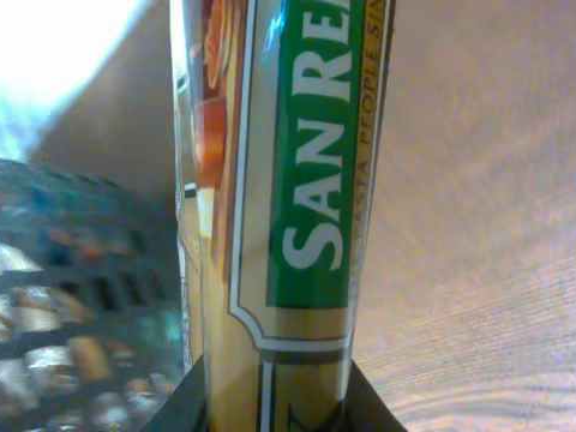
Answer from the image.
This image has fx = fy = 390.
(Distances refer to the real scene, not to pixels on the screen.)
Tell me how far it is between pixel (319, 414) and pixel (79, 111).
Answer: 43.6 cm.
Quick one: depth of pixel (333, 246)?
Answer: 5.9 cm.
Give the depth of pixel (517, 247) relative to the camera.
Answer: 21.4 cm.
Check: pixel (79, 111) nearer than 74 cm to camera?
Answer: Yep.
Taking depth into account, what's the distance between pixel (467, 247) and pixel (333, 246)?
Answer: 19.4 cm.
Is pixel (319, 414) set back farther from the camera than pixel (525, 159)?
Answer: Nope.
